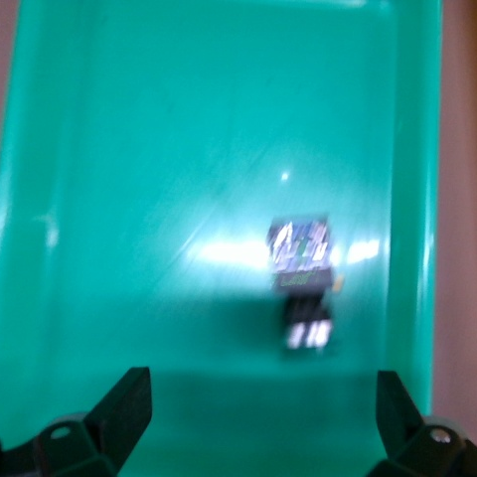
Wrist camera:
Query: In image terms, is the needed movement of the green tray seen at column 172, row 126 to the left or to the right to align it with the gripper?
Result: Right.
Query: Should the gripper move up or down in the image if it needs to get away from the green tray seen at column 172, row 126?
Result: Down.
